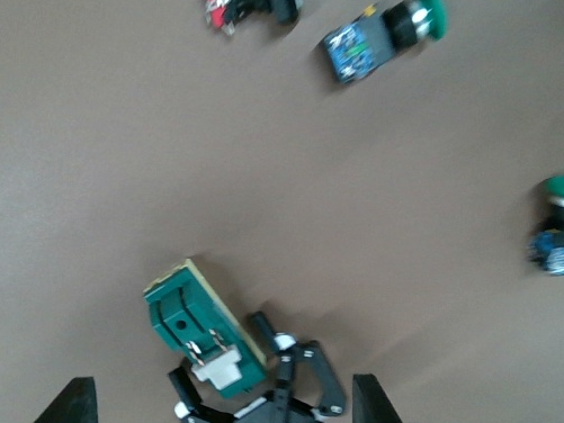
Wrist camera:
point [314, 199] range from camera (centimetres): 35.6
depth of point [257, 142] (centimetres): 33.9
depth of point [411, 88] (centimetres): 33.8
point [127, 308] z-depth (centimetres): 36.8
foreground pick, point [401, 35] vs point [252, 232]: point [401, 35]
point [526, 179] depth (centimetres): 36.6
